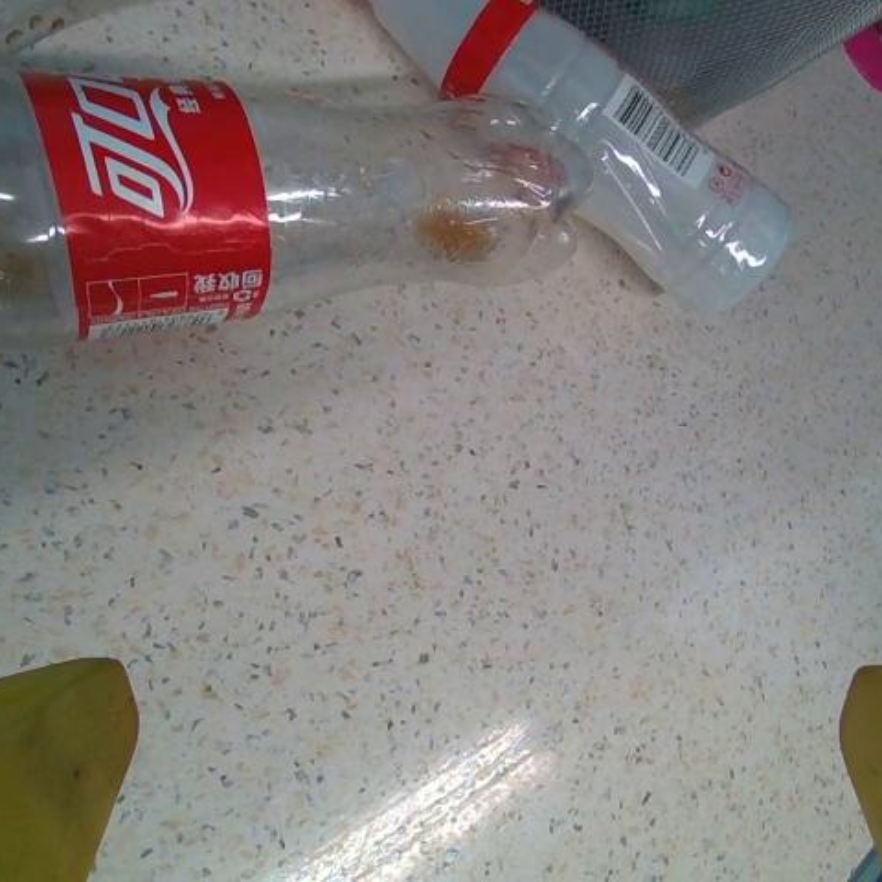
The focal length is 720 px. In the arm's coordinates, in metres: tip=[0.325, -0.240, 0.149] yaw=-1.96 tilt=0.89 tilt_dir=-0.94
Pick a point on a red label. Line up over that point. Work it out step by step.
Red label: at (146, 203)
Spot straight below the gripper: (233, 659)
Gap right in the picture ≈ -0.043 m
Gap up in the picture ≈ 0.099 m
Picture right, in the arm's axes = (cos(yaw), sin(yaw)) = (cos(-1.96), sin(-1.96)) = (-0.379, -0.925)
Picture up, in the arm's axes = (-sin(yaw), cos(yaw)) = (0.925, -0.379)
Move = gap right × picture right + gap up × picture up = -0.043 × (-0.379, -0.925) + 0.099 × (0.925, -0.379) = (0.108, 0.002) m
Target = tip + move = (0.325, -0.240) + (0.108, 0.002) = (0.433, -0.238) m
Distance to move = √(0.108² + 0.002²) = 0.108 m
Lined up before the move (within 0.02 m)? 0.108 ≥ 0.02, so no
